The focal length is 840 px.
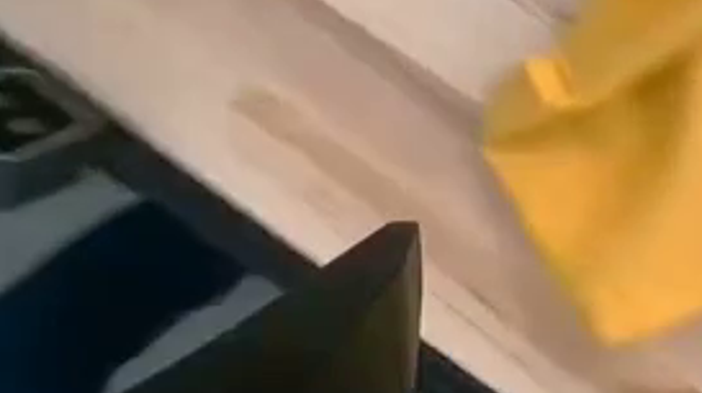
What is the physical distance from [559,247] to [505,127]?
0.04 meters

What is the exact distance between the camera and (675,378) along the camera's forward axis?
0.913 ft

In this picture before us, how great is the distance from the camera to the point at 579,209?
0.26 metres

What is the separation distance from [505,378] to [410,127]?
10.1 centimetres

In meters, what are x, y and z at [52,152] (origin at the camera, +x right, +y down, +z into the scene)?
(-0.106, -0.017, 0.331)

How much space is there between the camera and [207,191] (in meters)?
0.35

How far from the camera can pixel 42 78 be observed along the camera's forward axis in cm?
36.2

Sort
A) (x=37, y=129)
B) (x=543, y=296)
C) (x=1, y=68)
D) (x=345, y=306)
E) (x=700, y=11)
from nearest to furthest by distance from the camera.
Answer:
(x=345, y=306) → (x=700, y=11) → (x=543, y=296) → (x=37, y=129) → (x=1, y=68)

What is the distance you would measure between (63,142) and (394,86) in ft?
0.42

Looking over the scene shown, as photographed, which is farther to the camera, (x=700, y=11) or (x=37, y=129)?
(x=37, y=129)

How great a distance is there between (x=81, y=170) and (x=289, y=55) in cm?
10.1

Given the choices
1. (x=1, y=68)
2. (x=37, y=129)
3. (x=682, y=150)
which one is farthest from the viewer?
(x=1, y=68)

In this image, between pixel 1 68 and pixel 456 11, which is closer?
pixel 456 11

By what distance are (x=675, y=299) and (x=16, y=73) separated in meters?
0.27

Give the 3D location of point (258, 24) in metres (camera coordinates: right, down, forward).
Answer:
(-0.032, -0.062, 0.309)

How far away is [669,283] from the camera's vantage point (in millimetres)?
254

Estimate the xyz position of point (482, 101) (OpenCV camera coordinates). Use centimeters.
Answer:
(4.4, -3.2, 27.6)

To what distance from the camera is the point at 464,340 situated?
315 mm

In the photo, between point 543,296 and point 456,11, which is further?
point 543,296

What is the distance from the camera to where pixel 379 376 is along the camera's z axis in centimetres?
8.7

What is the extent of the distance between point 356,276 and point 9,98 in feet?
0.95

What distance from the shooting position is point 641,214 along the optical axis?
9.78 inches

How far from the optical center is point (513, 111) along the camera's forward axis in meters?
0.25
